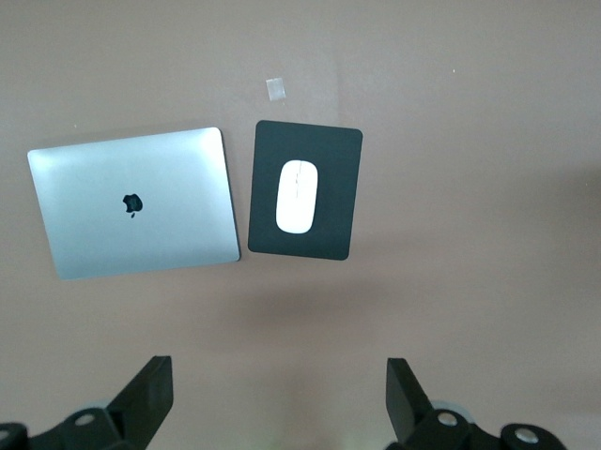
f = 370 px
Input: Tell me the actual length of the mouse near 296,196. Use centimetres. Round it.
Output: Approximately 11 centimetres
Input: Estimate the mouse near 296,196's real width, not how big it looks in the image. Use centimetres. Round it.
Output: Approximately 6 centimetres
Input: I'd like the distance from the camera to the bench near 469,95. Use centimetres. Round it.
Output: Approximately 53 centimetres
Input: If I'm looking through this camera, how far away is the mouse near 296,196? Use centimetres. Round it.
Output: Approximately 56 centimetres
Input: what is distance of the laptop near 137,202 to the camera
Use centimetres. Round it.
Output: Approximately 56 centimetres
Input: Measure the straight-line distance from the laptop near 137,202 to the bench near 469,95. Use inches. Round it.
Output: Approximately 21 inches
